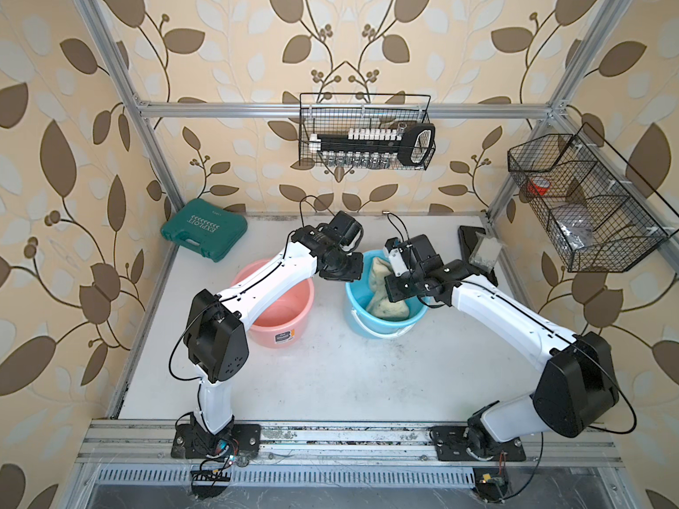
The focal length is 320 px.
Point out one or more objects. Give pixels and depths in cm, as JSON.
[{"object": "green plastic tool case", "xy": [212, 229], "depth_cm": 110.9}, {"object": "silver foil bag", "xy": [574, 221], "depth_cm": 74.5}, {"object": "black socket set holder", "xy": [408, 144], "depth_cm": 84.8}]
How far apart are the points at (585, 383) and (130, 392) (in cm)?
95.9
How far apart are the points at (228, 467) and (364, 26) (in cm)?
108.2
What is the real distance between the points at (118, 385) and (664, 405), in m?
1.26
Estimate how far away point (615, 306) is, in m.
0.74
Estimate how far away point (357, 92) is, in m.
0.91
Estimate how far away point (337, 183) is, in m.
1.16
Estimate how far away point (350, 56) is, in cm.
83.9
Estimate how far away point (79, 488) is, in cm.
69.7
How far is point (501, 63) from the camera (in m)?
0.85
